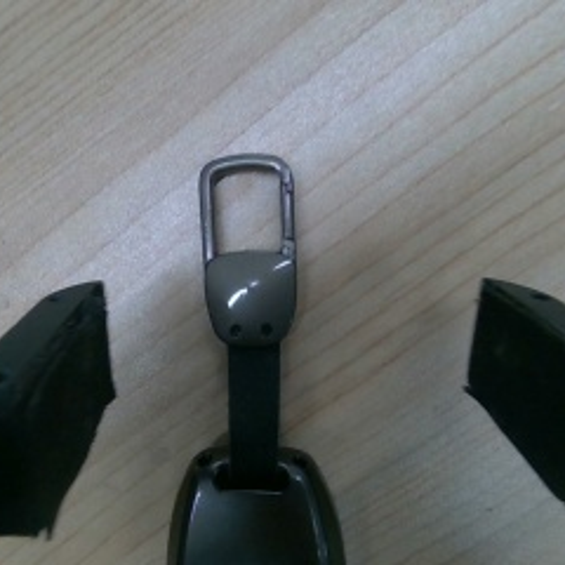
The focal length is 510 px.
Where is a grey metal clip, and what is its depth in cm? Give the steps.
Position in the image: (246, 222)
Edges: (245, 154), (252, 344)
Size in pixels = √((252 − 245)² + (344 − 154)²) = 190 px
True size ≈ 4.3 cm
Distance from the camera = focal length × true size / size in pixels = 510 × 4.3 / 190 = 11.5 cm
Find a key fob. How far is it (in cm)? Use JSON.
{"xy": [253, 469], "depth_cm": 10.9}
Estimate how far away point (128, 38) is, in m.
0.119
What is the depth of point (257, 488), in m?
0.109
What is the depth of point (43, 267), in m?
0.127
